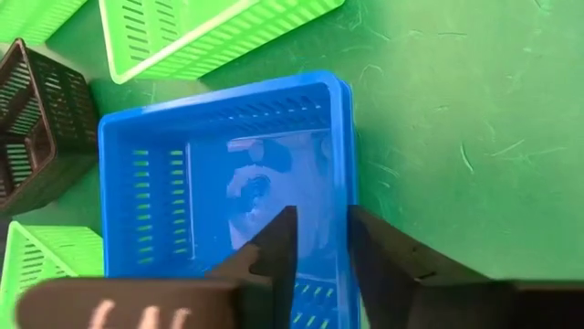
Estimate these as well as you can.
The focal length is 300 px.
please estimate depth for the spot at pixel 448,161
around 15.0 cm
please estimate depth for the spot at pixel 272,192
around 18.6 cm
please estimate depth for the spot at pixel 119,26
around 18.5 cm
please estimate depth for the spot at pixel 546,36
around 13.3 cm
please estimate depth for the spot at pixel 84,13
around 29.4 cm
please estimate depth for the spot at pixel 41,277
around 27.2 cm
